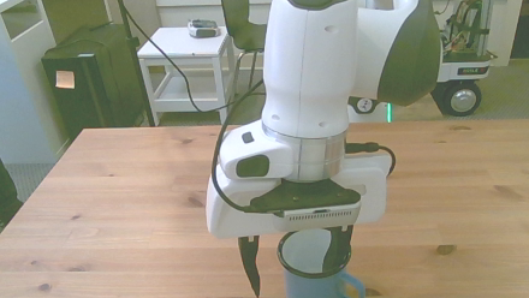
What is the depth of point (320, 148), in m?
0.448
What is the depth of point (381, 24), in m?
0.480
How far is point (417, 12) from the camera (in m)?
0.496
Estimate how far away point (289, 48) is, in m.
0.408
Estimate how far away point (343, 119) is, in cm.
45.6
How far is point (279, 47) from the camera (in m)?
0.413
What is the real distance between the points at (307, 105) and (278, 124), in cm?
3.5
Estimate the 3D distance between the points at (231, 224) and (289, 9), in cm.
22.5
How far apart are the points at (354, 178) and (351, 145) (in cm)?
3.5
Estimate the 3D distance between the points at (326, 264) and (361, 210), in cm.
8.5
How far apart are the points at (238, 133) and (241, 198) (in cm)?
6.7
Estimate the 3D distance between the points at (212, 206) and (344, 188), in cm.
14.3
